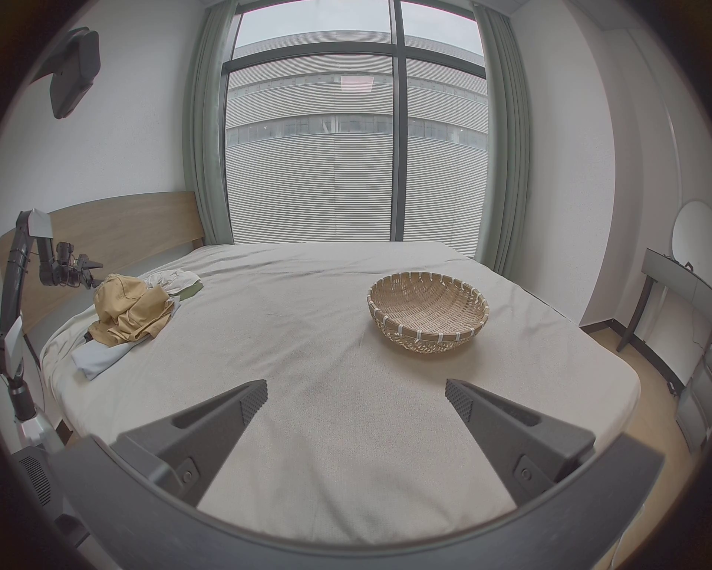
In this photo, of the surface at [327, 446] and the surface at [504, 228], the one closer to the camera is the surface at [327, 446].
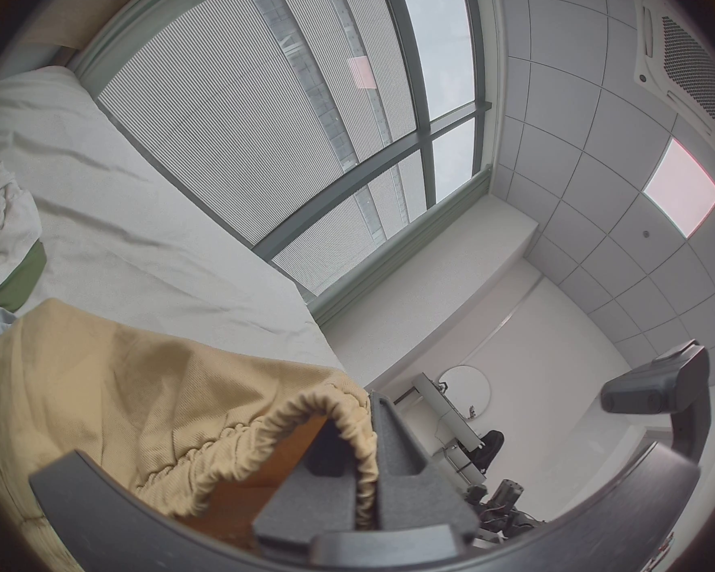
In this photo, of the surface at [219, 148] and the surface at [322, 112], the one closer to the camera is the surface at [219, 148].
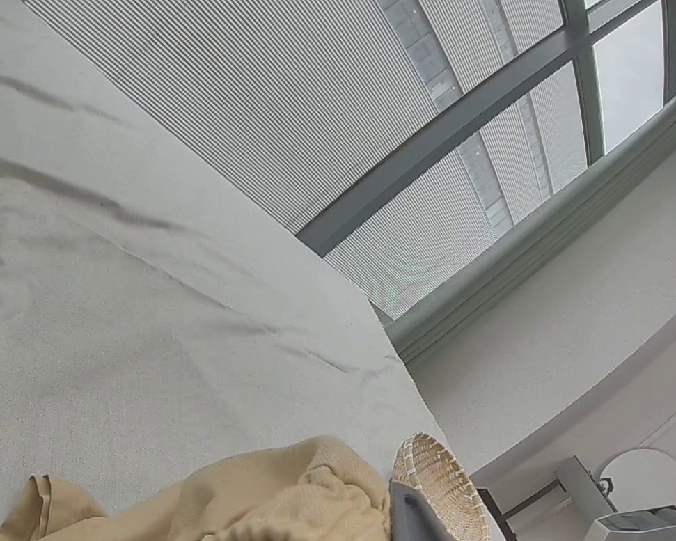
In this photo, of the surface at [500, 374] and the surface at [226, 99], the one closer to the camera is the surface at [226, 99].
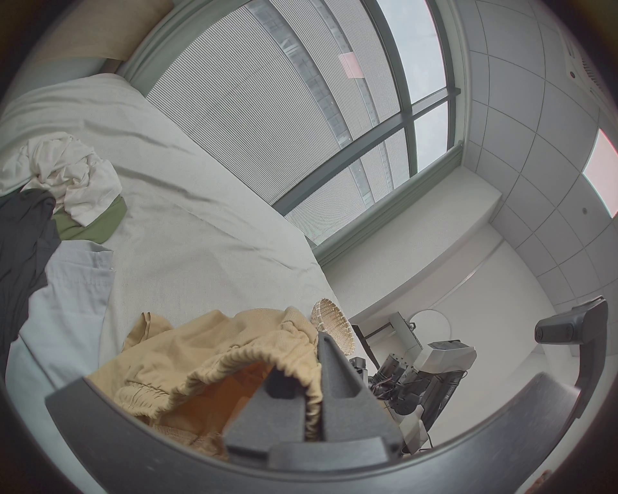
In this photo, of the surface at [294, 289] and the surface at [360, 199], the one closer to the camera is the surface at [294, 289].
